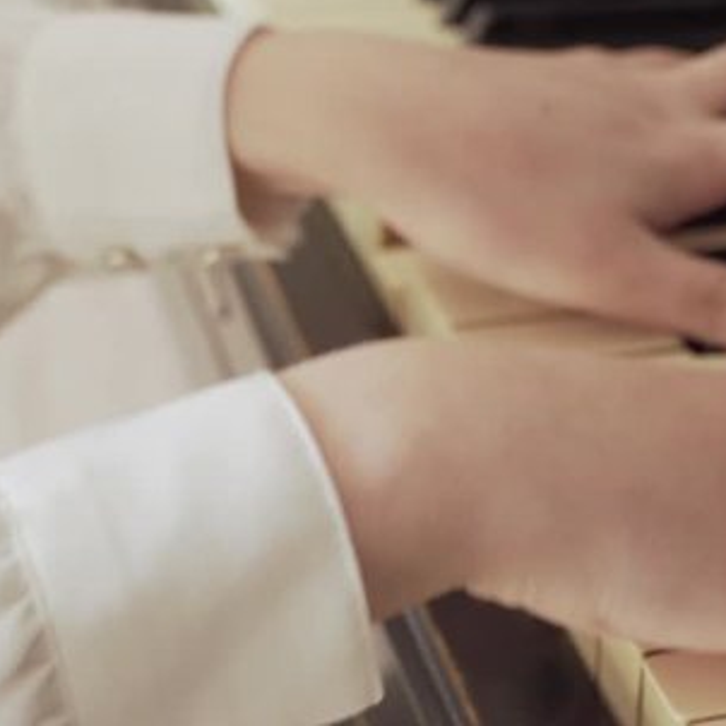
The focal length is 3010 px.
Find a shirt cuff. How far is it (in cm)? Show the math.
Pixel: (133, 138)
Edge pixels: (82, 15), (181, 251)
Size in the image = √((181 - 82)² + (251 - 15)²) = 256 px
Real size ≈ 6.2 cm
Depth = focal length × real size / size in the image = 3010 × 6.2 / 256 = 72.9 cm
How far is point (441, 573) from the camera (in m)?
0.57
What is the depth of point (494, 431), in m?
0.57
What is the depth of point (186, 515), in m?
0.56
